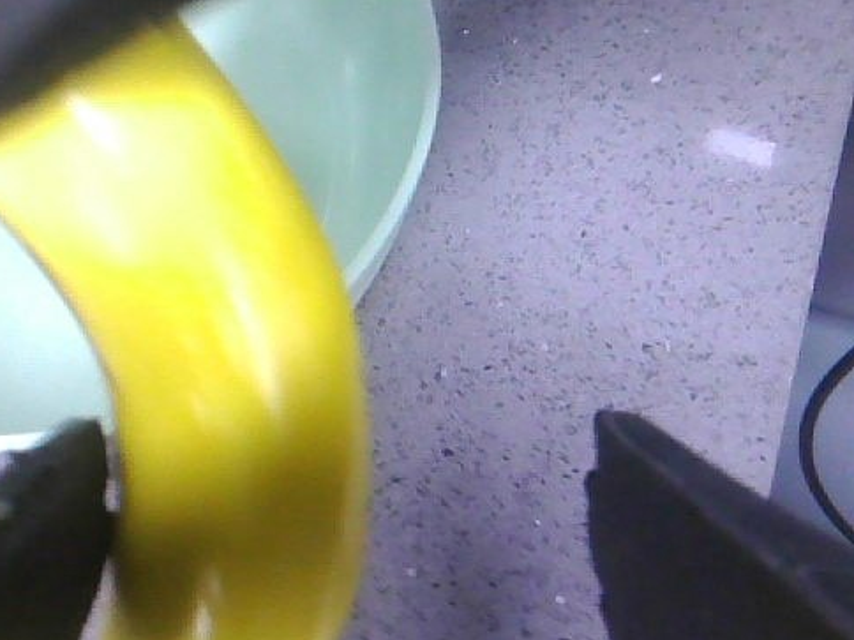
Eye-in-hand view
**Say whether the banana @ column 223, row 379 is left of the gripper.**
yes

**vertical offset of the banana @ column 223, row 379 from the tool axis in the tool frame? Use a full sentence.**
Seen from the wrist camera, the banana @ column 223, row 379 sits off the gripper axis vertically, at 27 millimeters up.

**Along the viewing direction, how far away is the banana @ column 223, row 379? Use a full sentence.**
The estimated depth of the banana @ column 223, row 379 from the camera is 96 millimeters.

